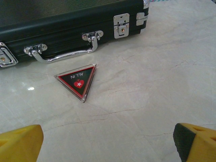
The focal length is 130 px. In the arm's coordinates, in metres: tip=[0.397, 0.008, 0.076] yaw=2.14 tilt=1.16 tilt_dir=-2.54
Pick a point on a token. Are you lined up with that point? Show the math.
Token: pixel (78, 82)
Where the gripper would land if lowered straight down: (112, 152)
Error right in the picture ≈ -0.046 m
Error up in the picture ≈ 0.093 m
Picture right, in the arm's axes = (cos(yaw), sin(yaw)) = (cos(2.14), sin(2.14)) = (-0.539, 0.842)
Picture up, in the arm's axes = (-sin(yaw), cos(yaw)) = (-0.842, -0.539)
Move = error right × picture right + error up × picture up = -0.046 × (-0.539, 0.842) + 0.093 × (-0.842, -0.539) = (-0.054, -0.089) m
Goal = tip + move = (0.397, 0.008) + (-0.054, -0.089) = (0.343, -0.081) m
Distance to move = √((-0.054)² + (-0.089)²) = 0.104 m
Lined up (within 0.02 m)? 0.104 ≥ 0.02, so no
